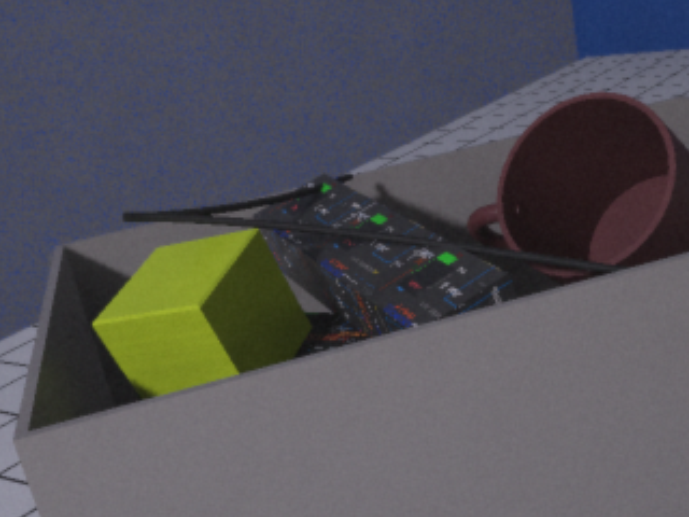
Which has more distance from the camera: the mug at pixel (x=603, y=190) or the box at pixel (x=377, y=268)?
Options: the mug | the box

the mug

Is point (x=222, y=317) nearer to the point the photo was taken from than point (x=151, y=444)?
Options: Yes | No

No

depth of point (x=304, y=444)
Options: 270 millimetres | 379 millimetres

379 millimetres

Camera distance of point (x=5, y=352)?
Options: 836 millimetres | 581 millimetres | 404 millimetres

836 millimetres

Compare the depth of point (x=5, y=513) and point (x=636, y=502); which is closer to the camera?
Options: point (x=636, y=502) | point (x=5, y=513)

point (x=636, y=502)

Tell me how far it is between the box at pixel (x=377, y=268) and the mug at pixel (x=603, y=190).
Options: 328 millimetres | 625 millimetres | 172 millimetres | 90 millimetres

172 millimetres

